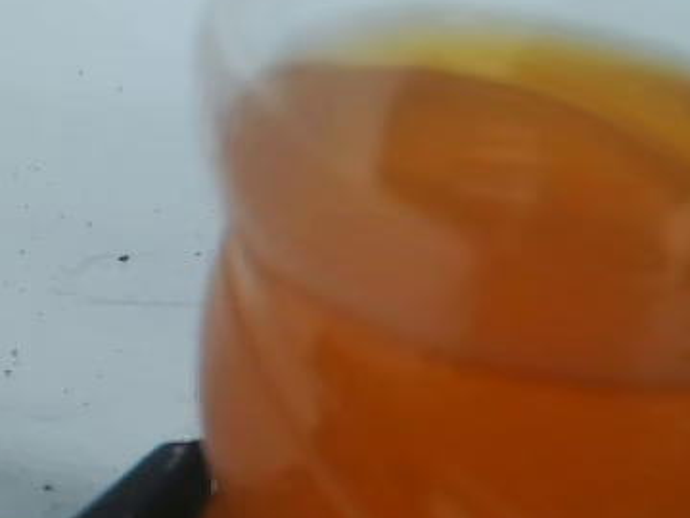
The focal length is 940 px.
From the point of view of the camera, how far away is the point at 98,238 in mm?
197

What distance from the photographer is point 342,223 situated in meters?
0.208

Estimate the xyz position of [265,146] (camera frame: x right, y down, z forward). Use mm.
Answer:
(-19, -27, 234)

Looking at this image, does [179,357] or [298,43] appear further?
[298,43]

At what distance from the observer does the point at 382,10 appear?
313 mm

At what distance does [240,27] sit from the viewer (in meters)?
0.293

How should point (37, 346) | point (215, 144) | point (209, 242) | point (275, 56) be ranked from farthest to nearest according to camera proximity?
point (275, 56) → point (215, 144) → point (209, 242) → point (37, 346)

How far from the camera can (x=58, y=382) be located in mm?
161

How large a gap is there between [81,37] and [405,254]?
134 mm

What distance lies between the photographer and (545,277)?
199 mm

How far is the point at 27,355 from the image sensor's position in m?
0.166

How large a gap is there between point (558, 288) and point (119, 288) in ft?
0.291

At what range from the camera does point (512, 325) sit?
0.183m

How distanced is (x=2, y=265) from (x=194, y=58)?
0.356ft

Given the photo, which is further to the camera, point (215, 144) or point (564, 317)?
point (215, 144)

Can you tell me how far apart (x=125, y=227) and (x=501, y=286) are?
0.079 meters

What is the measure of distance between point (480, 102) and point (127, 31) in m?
0.107

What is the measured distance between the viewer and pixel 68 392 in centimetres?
16.0

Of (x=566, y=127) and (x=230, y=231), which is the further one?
(x=566, y=127)

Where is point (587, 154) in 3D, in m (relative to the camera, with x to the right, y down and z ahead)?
(0.064, -0.028, 0.246)

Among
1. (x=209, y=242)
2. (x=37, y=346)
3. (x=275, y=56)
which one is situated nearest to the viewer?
(x=37, y=346)

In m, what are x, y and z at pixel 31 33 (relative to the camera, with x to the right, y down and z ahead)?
(-0.089, -0.064, 0.280)

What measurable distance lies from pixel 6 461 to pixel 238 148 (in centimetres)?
10.6
